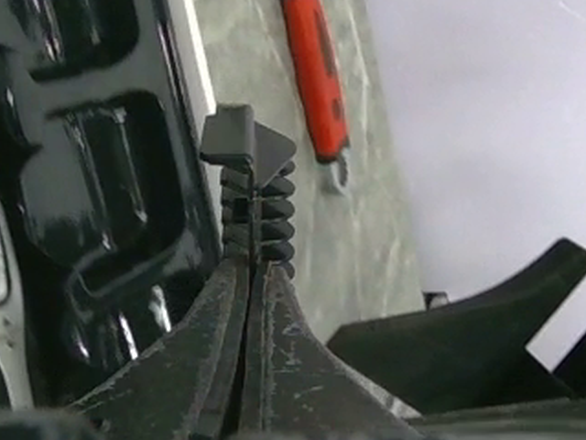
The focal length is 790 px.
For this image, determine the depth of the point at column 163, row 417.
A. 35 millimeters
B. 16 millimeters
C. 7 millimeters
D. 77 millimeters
D
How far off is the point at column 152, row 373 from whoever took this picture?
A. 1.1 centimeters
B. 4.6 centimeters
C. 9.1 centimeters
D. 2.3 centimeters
C
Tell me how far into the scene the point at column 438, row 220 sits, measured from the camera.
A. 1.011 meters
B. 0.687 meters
B
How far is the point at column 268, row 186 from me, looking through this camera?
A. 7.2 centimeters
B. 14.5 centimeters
B
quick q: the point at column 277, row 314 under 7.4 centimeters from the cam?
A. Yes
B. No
B
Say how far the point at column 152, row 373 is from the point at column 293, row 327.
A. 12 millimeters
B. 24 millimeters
B
